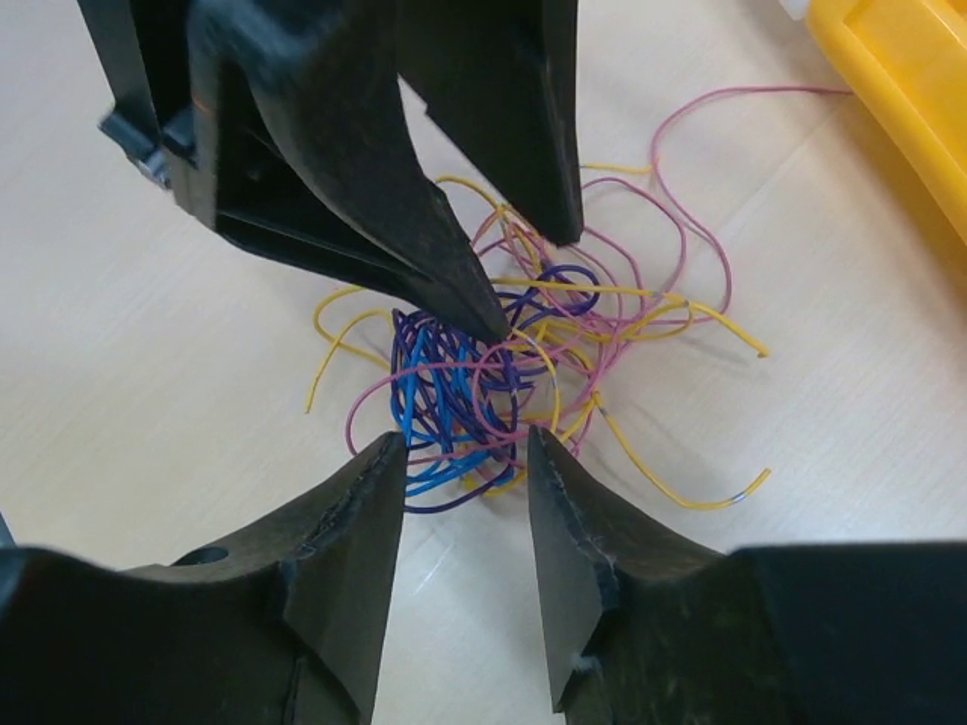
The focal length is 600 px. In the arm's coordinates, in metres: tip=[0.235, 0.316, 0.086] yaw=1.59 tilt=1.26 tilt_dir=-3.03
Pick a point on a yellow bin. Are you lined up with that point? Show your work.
Yellow bin: pixel (898, 52)
Spot straight below the gripper: (521, 486)
Error right in the picture ~ 0.128 m
Error up in the picture ~ 0.113 m
Picture right, in the arm's axes = (cos(yaw), sin(yaw)) = (cos(1.59), sin(1.59)) = (-0.019, 1.000)
Picture up, in the arm's axes = (-sin(yaw), cos(yaw)) = (-1.000, -0.019)
Move = error right * picture right + error up * picture up = 0.128 * (-0.019, 1.000) + 0.113 * (-1.000, -0.019) = (-0.115, 0.126) m
New position = tip + move = (0.235, 0.316) + (-0.115, 0.126) = (0.120, 0.442) m
Length of the move = sqrt((-0.115)**2 + 0.126**2) = 0.171 m
Lined up (within 0.02 m)? 0.171 >= 0.02, so no
